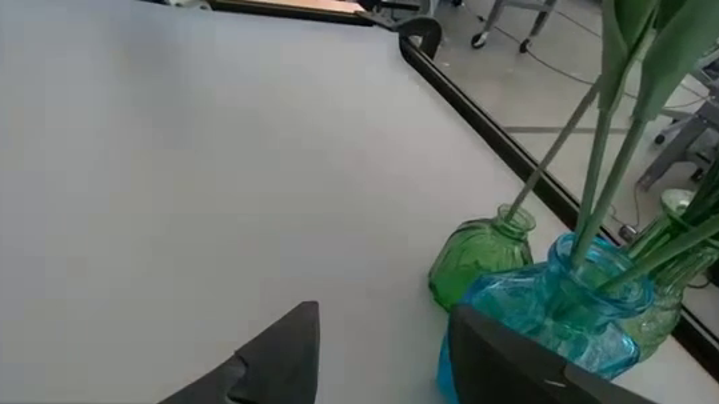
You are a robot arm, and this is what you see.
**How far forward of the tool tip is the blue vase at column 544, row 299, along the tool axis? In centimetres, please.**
about 7.9 cm

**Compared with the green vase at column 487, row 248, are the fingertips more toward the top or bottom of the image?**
bottom

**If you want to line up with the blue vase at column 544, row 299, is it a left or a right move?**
right

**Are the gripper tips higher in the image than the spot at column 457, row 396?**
yes

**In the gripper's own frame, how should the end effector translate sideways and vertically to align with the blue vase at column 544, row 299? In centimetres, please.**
right: 8.1 cm and down: 3.8 cm

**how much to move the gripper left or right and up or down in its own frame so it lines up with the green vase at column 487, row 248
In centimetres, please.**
right: 8.5 cm and down: 5.1 cm

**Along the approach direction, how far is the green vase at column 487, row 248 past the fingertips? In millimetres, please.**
about 176 mm

